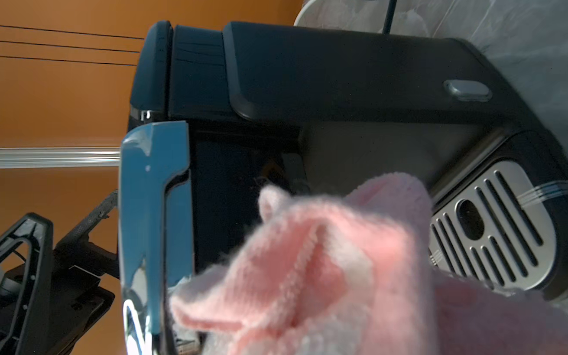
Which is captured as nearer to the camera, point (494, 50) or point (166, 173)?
point (166, 173)

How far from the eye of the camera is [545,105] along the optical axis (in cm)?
17.6

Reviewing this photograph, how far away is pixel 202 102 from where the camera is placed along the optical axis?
15.1 cm

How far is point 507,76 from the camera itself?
0.199m

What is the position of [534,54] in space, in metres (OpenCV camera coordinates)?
(0.164, -0.074, 0.181)

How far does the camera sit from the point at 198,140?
0.485 feet

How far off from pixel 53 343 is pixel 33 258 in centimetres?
5.7

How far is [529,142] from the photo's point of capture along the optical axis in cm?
17.3

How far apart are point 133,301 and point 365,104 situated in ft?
0.451

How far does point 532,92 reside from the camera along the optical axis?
0.184 meters

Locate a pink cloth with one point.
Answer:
(344, 311)

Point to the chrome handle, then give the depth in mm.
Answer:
(156, 243), 122 mm

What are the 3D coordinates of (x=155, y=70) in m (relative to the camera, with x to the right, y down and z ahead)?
(-0.067, -0.052, 0.158)

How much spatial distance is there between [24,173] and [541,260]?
1.178 metres

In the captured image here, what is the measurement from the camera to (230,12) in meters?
0.658

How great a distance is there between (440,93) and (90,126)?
96.3 cm

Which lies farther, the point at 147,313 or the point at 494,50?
the point at 494,50

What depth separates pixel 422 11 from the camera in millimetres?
281

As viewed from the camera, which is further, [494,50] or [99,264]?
[99,264]
